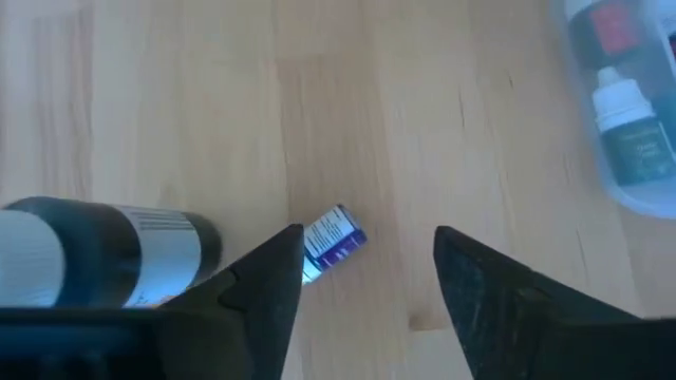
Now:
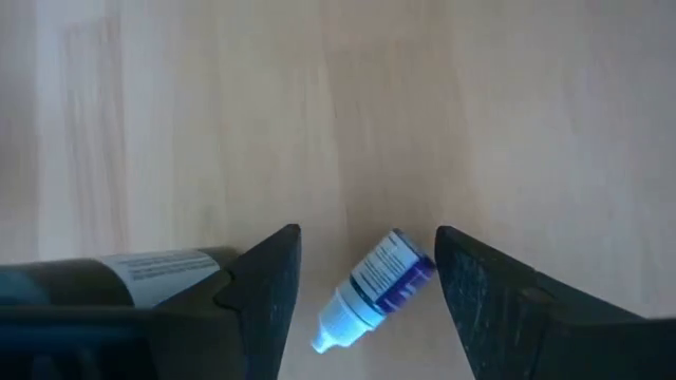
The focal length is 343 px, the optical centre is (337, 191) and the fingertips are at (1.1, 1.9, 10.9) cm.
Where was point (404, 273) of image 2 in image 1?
[341, 239]
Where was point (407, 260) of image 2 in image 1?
[345, 229]
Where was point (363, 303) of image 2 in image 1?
[307, 259]
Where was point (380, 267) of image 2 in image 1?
[324, 233]
